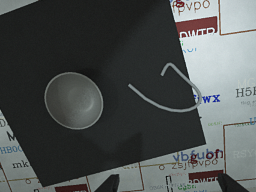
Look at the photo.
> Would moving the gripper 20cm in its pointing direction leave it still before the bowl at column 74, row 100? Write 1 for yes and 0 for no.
1
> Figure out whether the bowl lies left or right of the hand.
left
